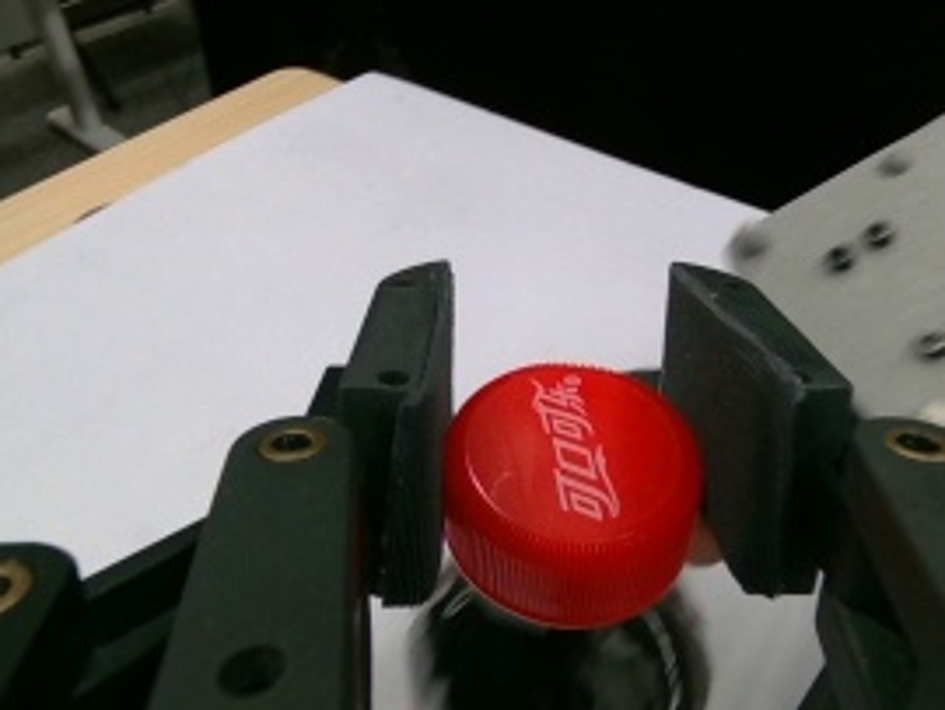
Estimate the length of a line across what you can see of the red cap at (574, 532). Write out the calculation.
True size ≈ 3.5 cm
Edges: (574, 365), (574, 627)
Size in pixels = 627 - 365 = 262 px
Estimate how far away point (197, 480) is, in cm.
34.4
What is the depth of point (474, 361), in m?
0.404
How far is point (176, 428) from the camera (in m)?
0.364
